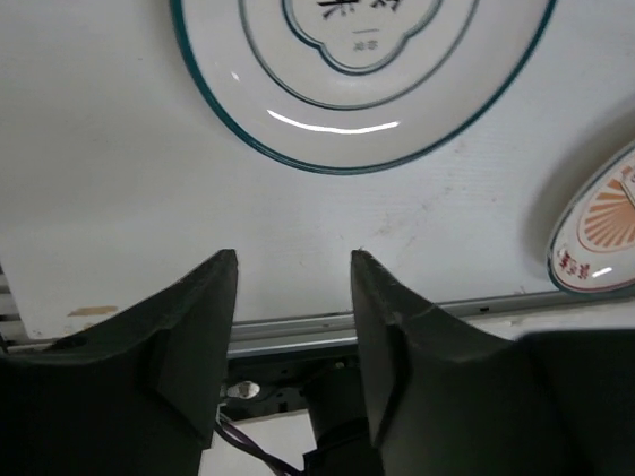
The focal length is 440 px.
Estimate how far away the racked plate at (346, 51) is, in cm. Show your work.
Actual size ≈ 17.2 cm
Edges: (183, 53), (530, 53)
Apparent size = 530 - 183 = 347 px
Distance from the camera = focal length * actual size / apparent size = 440 * 17.2 / 347 = 21.8 cm
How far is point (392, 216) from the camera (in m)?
0.31
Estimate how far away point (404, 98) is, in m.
0.24
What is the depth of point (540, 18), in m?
0.22
